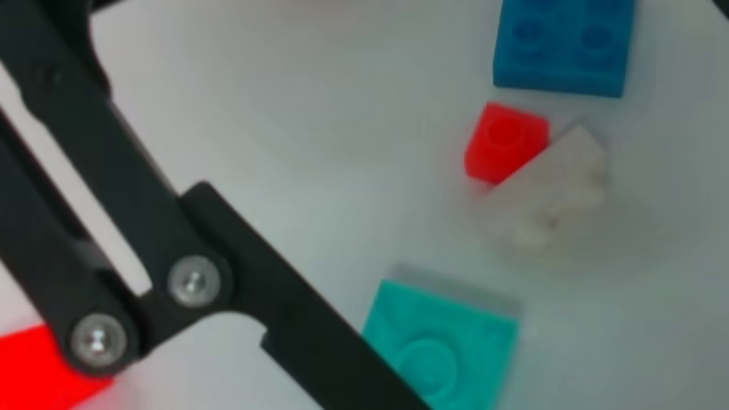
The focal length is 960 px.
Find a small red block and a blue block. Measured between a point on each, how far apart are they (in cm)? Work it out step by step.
Small red block: pixel (509, 136), depth ≈ 22.0 cm
Blue block: pixel (568, 8), depth ≈ 22.9 cm
Difference in the image plane ≈ 3.5 cm
Depth difference = 22.9 − 22.0 = 0.9 cm
Total distance = √(difference in the image plane² + depth difference²) = √(3.5² + 0.9²) = 3.6 cm
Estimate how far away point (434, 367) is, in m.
0.203
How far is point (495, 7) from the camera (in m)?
0.243
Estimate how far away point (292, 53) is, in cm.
24.3
